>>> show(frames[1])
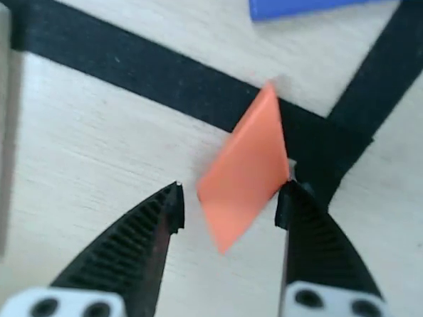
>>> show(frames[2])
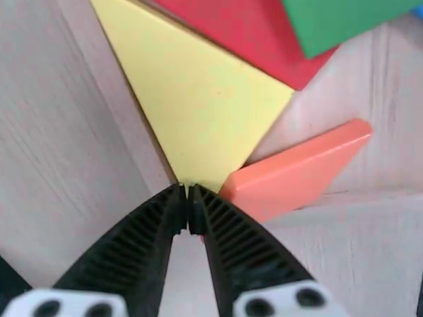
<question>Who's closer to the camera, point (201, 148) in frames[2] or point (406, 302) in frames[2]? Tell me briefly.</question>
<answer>Point (201, 148) in frames[2] is closest.</answer>
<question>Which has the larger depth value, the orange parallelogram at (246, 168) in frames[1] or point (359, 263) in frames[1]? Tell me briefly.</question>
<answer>The more distant is the orange parallelogram at (246, 168) in frames[1].</answer>
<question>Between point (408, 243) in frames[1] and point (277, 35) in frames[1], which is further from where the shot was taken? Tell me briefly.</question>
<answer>That would be point (408, 243) in frames[1].</answer>
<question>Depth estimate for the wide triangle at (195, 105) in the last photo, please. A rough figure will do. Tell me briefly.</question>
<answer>109 mm or so.</answer>
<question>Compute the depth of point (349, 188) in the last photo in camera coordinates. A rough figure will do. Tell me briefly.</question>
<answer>It's about 134 mm away.</answer>
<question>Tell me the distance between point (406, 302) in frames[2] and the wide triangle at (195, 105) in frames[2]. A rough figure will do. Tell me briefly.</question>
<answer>I'd say 163 mm.</answer>
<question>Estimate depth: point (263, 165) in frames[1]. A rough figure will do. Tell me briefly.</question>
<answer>That's 114 mm.</answer>
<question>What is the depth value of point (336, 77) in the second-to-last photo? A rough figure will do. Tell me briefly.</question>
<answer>Close to 103 mm.</answer>
